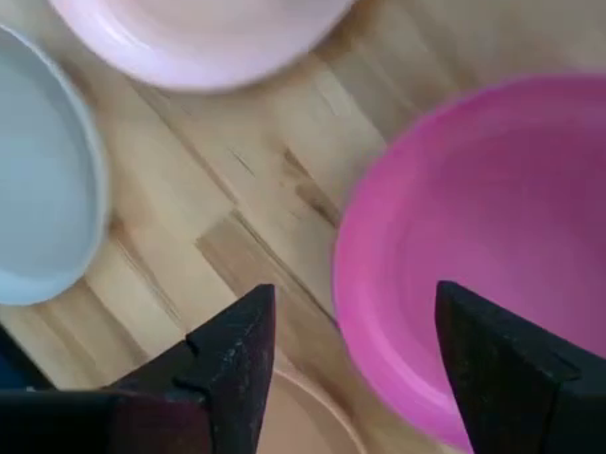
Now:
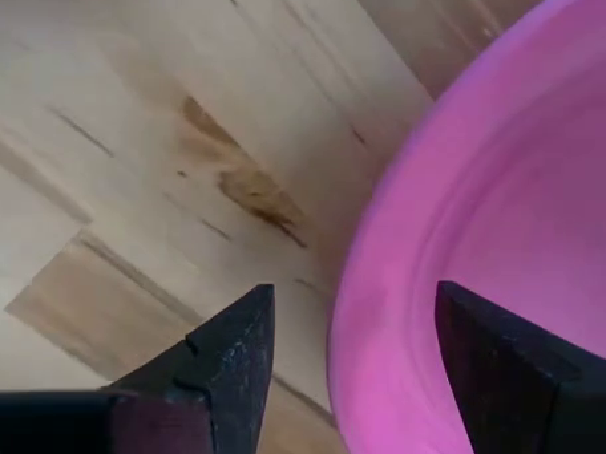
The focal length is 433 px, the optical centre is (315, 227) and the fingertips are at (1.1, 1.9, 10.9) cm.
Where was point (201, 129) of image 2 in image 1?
[291, 164]
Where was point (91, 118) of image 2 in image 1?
[246, 156]
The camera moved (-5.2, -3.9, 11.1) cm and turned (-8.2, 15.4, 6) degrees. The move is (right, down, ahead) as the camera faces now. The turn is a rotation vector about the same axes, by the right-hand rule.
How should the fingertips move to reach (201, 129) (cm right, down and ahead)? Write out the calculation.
Same point in image 1: (291, 164)
Lens distortion: small
Corrected for the turn = (291, 164) rotated by (8.2, -15.4, -6) degrees = (156, 103)
Parallax in x = 156 - 201 = -45 px
Pixels from centre = 156 - 315 = -159 px
Depth = (focal length · move right - pixels from centre · move ahead) / parallax = (433 · (-5.2) - (-159) · 11.1) / (-45) = (-2251.6 - (-1764.9)) / (-45) = -486.7 / (-45) = 10.8 cm
Right of the camera = (x - centre x) · depth / focal length = (201 - 315) · 10.8 / 433 = -2.8 cm
Down from the camera = (y - centre y) · depth / focal length = (129 - 227) · 10.8 / 433 = -2.4 cm
From the fingertips = (right, down, depth) - fingertips = (-2.8, -2.4, 10.8) - (1.1, 1.9, 10.9) = (-3.9, -4.3, -0.1) cm
Would the fingertips close on that exact spot? no
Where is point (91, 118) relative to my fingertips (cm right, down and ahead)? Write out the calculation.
Same point in image 1: (246, 156)
Lens distortion: small, but there's too little parallax to triangulate reliably
Estimated depth ≈ 10.9 cm
Right of the camera = (x - centre x) · depth / focal length = (91 - 315) · 10.9 / 433 = -5.6 cm
Down from the camera = (y - centre y) · depth / focal length = (118 - 227) · 10.9 / 433 = -2.7 cm
From the fingertips = (right, down, depth) - fingertips = (-5.6, -2.7, 10.9) - (1.1, 1.9, 10.9) = (-6.7, -4.6, 0.0) cm
Would the fingertips close on that exact spot? no
